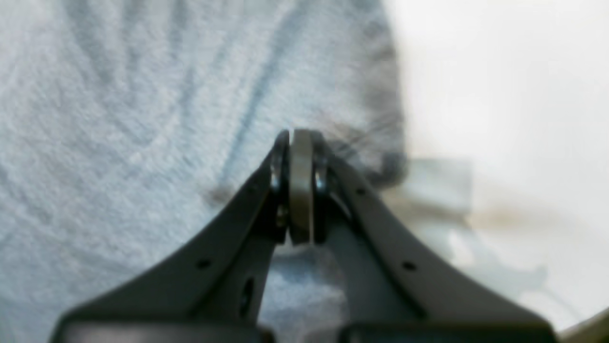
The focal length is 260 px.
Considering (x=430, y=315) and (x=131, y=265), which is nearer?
(x=430, y=315)

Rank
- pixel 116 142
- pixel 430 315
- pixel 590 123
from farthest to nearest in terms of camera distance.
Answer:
pixel 116 142 > pixel 590 123 > pixel 430 315

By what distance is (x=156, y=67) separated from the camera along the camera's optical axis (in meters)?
0.172

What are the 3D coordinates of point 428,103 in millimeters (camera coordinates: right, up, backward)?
(68, 38, -144)

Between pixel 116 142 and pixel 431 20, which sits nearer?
pixel 431 20

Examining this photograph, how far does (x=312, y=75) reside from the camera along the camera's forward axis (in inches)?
6.02

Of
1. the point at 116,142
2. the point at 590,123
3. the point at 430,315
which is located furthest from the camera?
the point at 116,142

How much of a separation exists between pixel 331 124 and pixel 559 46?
11.9 centimetres

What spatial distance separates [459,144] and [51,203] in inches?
12.07

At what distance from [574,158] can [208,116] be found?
210 millimetres

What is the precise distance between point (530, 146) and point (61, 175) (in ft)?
1.058

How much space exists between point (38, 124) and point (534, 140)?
33.7 centimetres

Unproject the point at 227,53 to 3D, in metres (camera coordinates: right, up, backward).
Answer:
(-0.048, 0.073, -0.161)

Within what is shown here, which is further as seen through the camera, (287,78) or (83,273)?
(83,273)

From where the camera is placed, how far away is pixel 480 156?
0.144 m

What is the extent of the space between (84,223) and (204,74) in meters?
0.161

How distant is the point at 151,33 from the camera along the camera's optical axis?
16.9 centimetres

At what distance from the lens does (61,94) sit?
19.2 centimetres

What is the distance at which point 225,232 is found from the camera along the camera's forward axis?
0.068 meters

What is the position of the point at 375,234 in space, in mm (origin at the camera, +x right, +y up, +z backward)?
(18, -16, -66)

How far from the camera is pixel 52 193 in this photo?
211mm

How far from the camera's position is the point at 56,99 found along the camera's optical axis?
193 millimetres

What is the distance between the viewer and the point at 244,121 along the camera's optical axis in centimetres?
16.7
